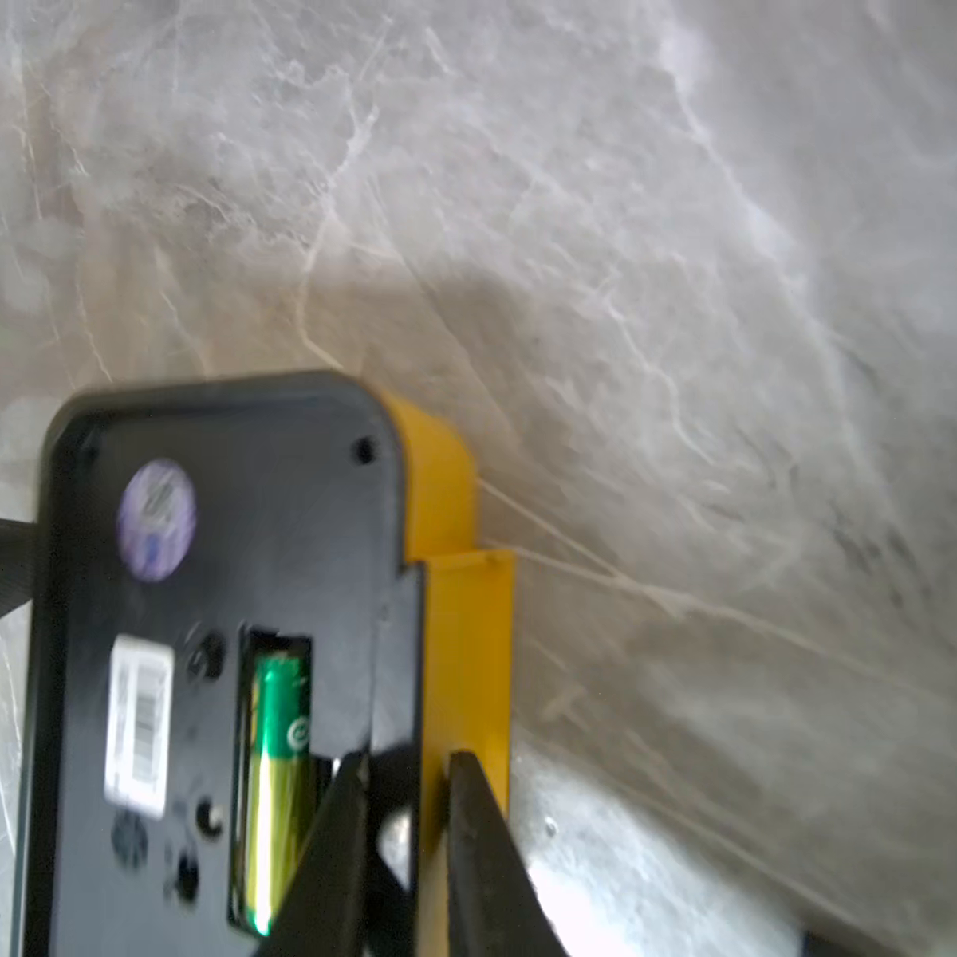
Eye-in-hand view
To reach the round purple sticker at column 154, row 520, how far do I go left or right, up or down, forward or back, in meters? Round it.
0.06m left, 0.03m up and 0.04m forward to reach the round purple sticker at column 154, row 520.
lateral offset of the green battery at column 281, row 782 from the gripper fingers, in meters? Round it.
Should be 0.02m left.
